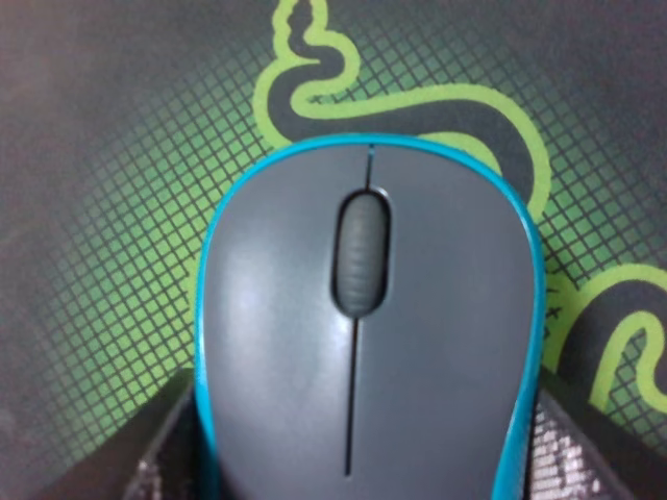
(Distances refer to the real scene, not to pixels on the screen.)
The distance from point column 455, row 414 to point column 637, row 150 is 8.4 centimetres.
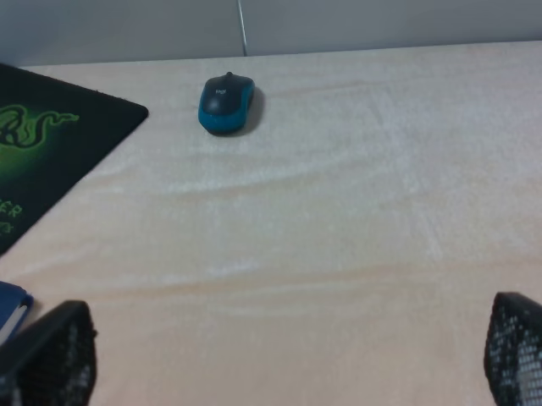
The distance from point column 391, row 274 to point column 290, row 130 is 21.2 centimetres.
